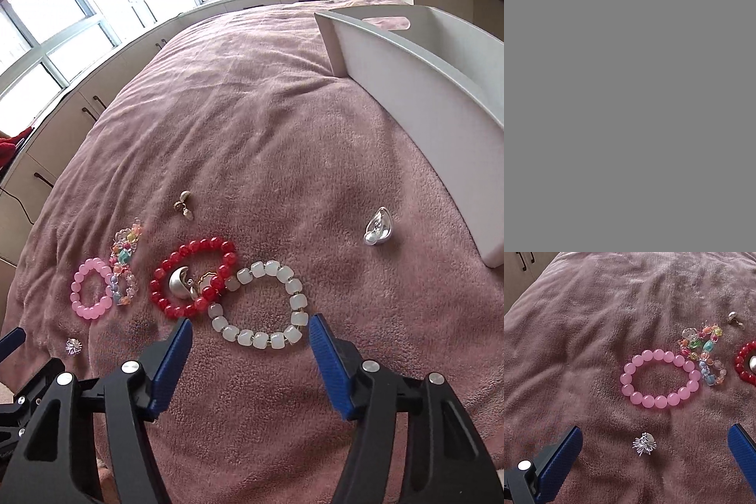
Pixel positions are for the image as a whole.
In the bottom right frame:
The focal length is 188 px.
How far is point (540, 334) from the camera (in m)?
0.209
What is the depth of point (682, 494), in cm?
13.5
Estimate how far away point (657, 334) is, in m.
0.212
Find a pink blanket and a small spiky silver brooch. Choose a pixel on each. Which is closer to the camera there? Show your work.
Pink blanket: pixel (652, 280), depth ≈ 25.8 cm
Small spiky silver brooch: pixel (644, 444), depth ≈ 15.6 cm
Compare the depths: 15.6 < 25.8
Closer: small spiky silver brooch
